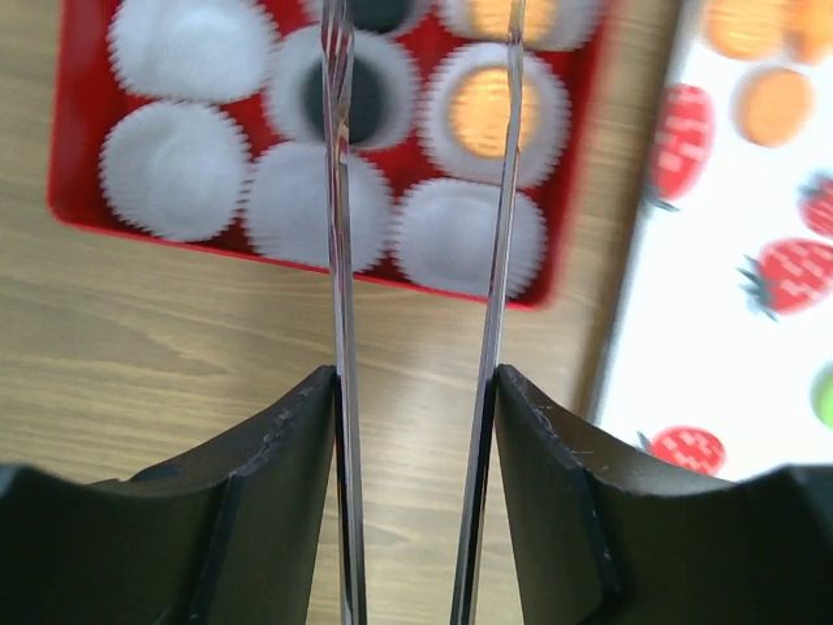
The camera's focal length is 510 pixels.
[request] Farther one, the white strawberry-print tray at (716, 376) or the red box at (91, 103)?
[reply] The white strawberry-print tray
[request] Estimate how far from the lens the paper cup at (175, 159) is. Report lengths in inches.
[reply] 11.1 inches
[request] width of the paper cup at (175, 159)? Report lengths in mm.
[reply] 74 millimetres
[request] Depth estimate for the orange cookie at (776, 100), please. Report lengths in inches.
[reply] 11.6 inches
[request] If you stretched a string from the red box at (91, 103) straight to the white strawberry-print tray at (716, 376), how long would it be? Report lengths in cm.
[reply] 38.4 centimetres
